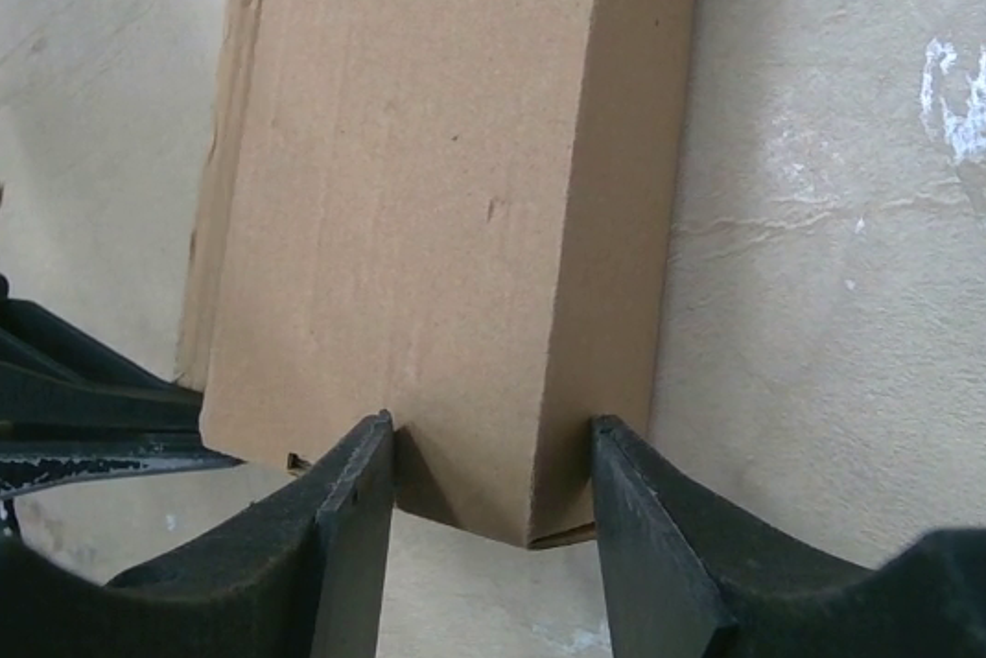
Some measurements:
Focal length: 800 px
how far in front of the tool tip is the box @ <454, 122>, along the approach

Roughly 4.6 centimetres

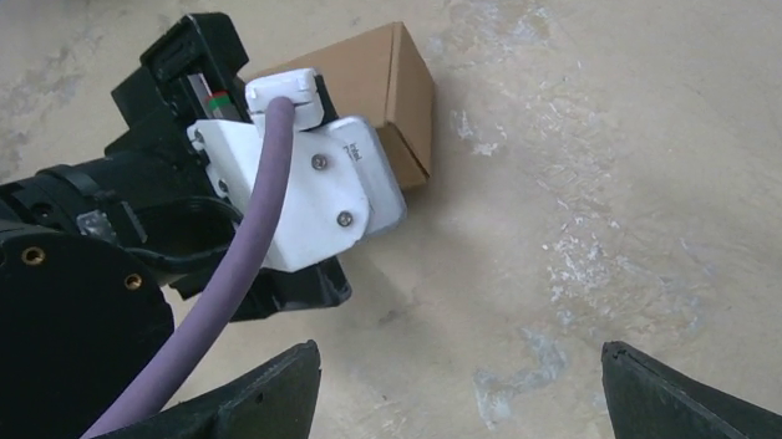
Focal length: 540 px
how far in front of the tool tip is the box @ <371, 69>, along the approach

Roughly 22.7 centimetres

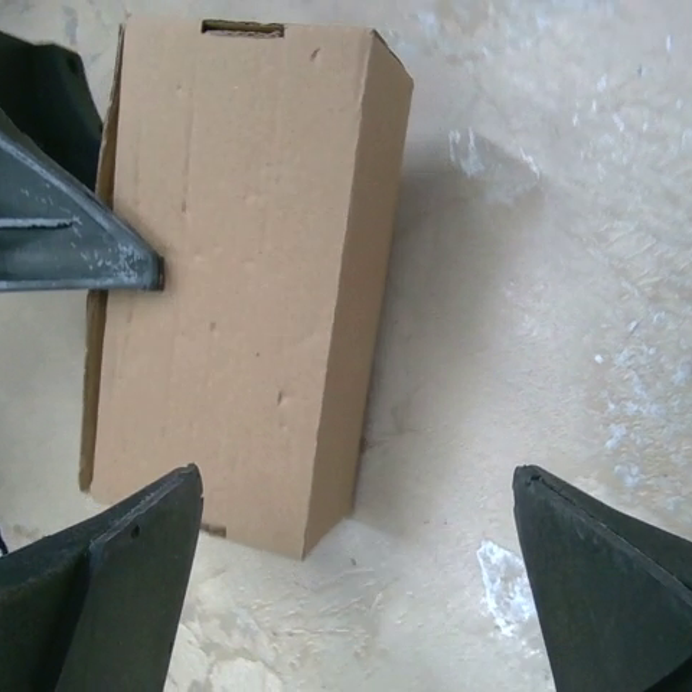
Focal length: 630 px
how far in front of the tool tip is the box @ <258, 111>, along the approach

Roughly 12.9 centimetres

